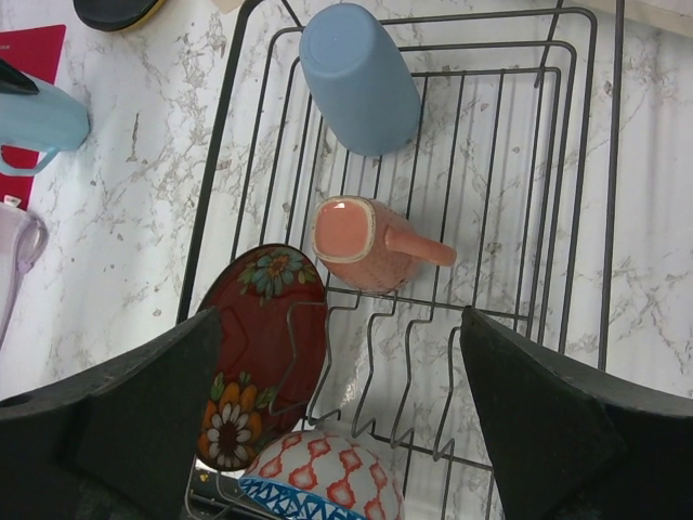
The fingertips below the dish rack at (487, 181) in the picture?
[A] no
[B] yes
[B]
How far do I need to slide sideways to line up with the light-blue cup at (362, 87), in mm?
Right 14 mm
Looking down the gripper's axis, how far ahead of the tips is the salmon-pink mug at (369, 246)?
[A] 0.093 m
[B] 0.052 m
[A]
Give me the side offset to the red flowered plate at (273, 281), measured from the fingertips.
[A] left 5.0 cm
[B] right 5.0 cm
[A]
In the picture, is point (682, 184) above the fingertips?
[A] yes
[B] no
[A]
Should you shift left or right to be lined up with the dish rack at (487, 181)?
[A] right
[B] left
[A]
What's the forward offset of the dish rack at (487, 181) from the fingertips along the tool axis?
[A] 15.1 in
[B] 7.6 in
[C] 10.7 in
[B]
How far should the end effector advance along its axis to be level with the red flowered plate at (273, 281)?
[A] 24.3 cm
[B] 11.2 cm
[B]
